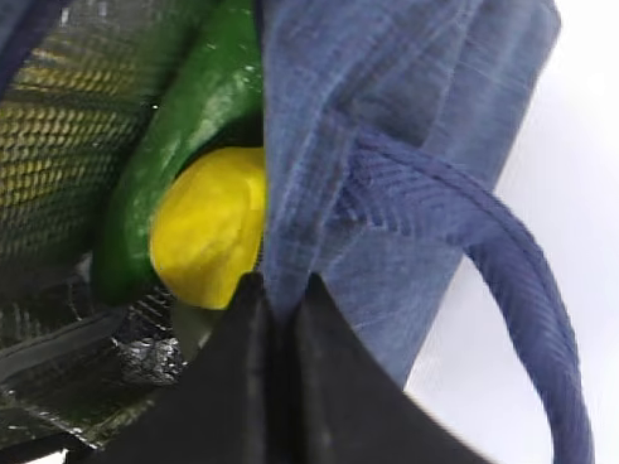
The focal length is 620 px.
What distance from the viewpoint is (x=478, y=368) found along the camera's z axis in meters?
0.285

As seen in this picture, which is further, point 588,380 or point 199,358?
point 588,380

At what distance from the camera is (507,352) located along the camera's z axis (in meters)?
0.280

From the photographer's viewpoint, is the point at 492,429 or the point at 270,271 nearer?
the point at 270,271

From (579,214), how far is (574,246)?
14 millimetres

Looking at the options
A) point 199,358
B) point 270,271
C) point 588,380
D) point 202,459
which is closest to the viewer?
point 202,459

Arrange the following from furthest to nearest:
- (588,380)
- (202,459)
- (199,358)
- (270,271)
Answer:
(588,380), (270,271), (199,358), (202,459)

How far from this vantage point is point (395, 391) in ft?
0.266

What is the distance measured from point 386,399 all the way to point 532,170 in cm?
22.8

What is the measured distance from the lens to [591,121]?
27.4 cm

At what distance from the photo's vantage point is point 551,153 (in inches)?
11.02

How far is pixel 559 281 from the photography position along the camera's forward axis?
0.273 m

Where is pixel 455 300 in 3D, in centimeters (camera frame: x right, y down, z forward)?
(6.7, 3.1, 29.2)

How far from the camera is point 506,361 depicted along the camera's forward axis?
0.280 meters

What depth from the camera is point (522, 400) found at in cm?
27.5

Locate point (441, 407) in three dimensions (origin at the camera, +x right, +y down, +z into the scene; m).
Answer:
(0.059, 0.079, 0.290)

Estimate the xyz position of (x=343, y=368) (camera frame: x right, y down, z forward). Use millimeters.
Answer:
(5, 18, 86)

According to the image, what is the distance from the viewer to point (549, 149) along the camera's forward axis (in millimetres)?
281

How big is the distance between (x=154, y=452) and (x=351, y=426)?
22 mm

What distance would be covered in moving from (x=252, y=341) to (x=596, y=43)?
0.818 ft

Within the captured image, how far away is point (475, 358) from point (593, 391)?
4.7 cm

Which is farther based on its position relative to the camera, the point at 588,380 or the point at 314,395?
the point at 588,380

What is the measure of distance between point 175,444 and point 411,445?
0.083ft
